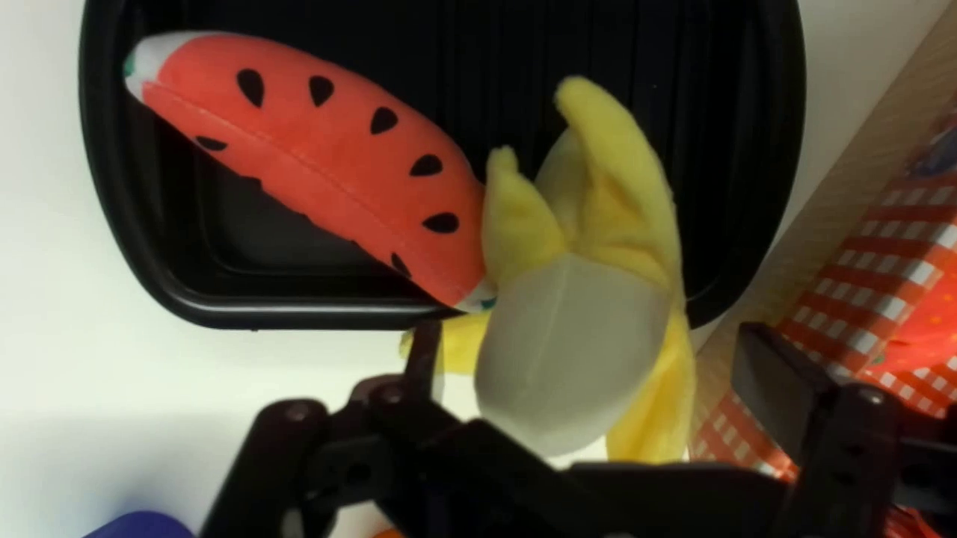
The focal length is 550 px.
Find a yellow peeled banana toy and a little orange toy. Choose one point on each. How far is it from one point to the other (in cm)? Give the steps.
Yellow peeled banana toy: pixel (576, 353), depth ≈ 14.1 cm
Little orange toy: pixel (307, 129), depth ≈ 17.6 cm
Difference in the image plane ≈ 10.4 cm
Depth difference = 17.6 − 14.1 = 3.5 cm
Total distance = √(difference in the image plane² + depth difference²) = √(10.4² + 3.5²) = 11.0 cm
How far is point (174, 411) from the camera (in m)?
0.247
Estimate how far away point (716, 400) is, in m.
0.186
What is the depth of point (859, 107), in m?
0.220
